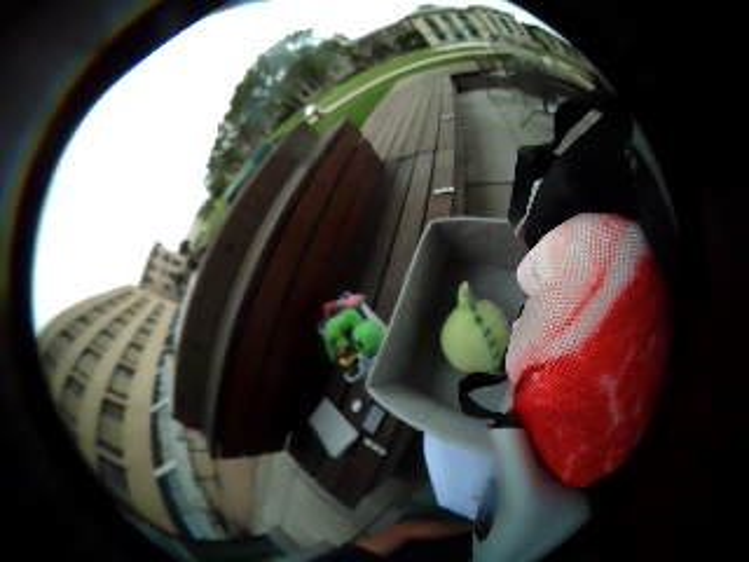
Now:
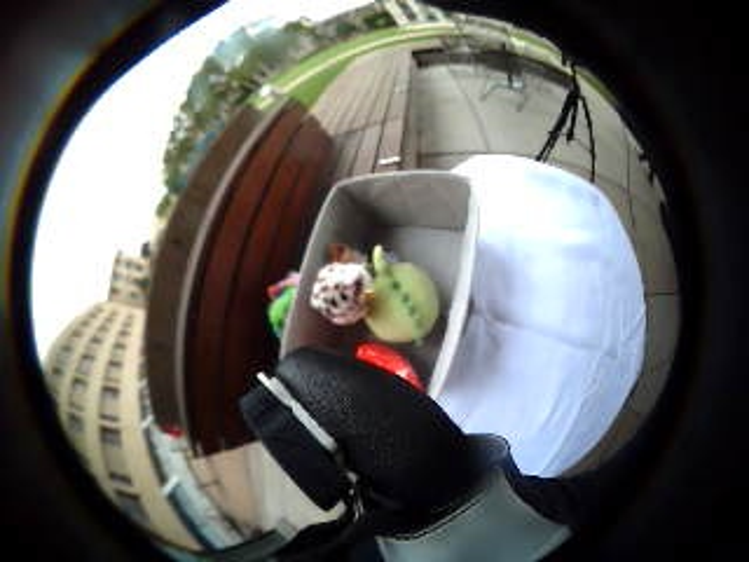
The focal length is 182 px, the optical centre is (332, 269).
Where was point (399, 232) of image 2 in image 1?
[476, 269]
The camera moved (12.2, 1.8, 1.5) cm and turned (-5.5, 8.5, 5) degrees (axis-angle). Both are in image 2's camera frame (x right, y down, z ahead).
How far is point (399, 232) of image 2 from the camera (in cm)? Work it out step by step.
In image 1: (476, 269)
Lens distortion: too large to triangulate
Estimated depth ≈ 38.4 cm
